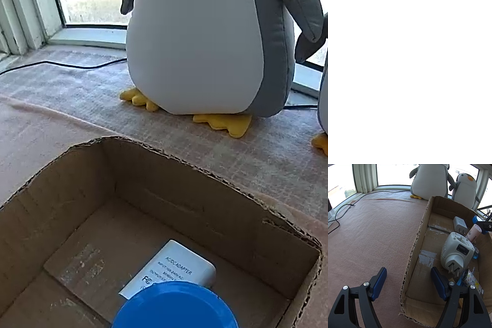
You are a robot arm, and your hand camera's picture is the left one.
Input: Which one is deeper in the image, the surface at (235, 191) or the surface at (208, 12)?
Output: The surface at (208, 12).
Input: Could you estimate how far the surface at (64, 204) is from the camera? Report lengths in mm.
Output: 216 millimetres.
Input: Depth of the surface at (236, 125) from the viewer? Report lengths in mm.
Output: 307 millimetres.
Input: Say the depth of the surface at (15, 165). Report lengths in mm.
Output: 313 millimetres.
Input: Measure how far the surface at (269, 149) and the surface at (235, 191) are from each other. Report lengths in mm.
Output: 140 millimetres.
Input: The surface at (64, 204) is how far from the surface at (271, 145)? Report lengths in mm.
Output: 190 millimetres.
Input: Tell me how far into the scene the surface at (271, 145) sits, measured from the camera. Report lengths in mm.
Output: 292 millimetres.
